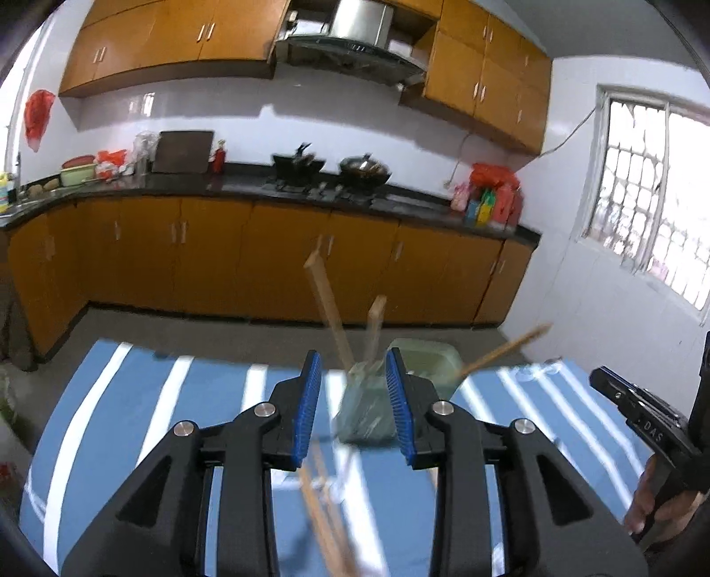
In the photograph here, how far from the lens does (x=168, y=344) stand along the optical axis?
1.188m

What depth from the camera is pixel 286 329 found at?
157.4cm

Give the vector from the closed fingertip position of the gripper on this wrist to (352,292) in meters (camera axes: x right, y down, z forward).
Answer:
(-0.008, -0.008, 1.445)

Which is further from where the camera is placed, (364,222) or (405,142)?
(405,142)

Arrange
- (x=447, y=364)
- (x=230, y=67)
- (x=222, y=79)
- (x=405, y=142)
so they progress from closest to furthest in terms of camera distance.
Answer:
1. (x=447, y=364)
2. (x=230, y=67)
3. (x=222, y=79)
4. (x=405, y=142)

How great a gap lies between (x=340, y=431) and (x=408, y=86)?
1.979 m

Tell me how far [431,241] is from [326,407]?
1326 millimetres

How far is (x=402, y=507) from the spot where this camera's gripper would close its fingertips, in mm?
278

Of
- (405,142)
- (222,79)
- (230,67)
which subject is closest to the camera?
(230,67)

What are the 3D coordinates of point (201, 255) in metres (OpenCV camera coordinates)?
(-0.788, -0.166, 1.253)

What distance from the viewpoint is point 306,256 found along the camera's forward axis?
4.610ft

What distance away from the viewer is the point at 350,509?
0.813ft

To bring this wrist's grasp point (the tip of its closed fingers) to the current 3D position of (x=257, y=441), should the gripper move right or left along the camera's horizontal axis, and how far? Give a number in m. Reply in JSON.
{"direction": "left", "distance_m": 0.025}

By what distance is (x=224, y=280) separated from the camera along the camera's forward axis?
4.442ft

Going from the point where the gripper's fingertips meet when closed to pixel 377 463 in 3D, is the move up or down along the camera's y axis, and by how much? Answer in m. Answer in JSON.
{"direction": "down", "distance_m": 0.204}

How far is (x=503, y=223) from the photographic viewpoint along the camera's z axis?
1824 millimetres

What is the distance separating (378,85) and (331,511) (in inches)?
83.53

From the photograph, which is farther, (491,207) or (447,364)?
(491,207)

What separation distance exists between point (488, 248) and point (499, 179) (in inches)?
24.68

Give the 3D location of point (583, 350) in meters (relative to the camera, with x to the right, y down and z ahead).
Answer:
(1.499, 0.410, 1.284)

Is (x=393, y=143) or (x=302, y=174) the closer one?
(x=302, y=174)

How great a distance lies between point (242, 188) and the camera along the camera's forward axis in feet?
4.010

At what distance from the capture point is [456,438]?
0.062 metres

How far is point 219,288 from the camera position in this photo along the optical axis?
1.367 meters

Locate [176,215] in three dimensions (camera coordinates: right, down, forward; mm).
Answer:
(-881, -362, 1120)

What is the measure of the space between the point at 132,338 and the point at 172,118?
1438 mm

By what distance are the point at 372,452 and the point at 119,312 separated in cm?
174.4
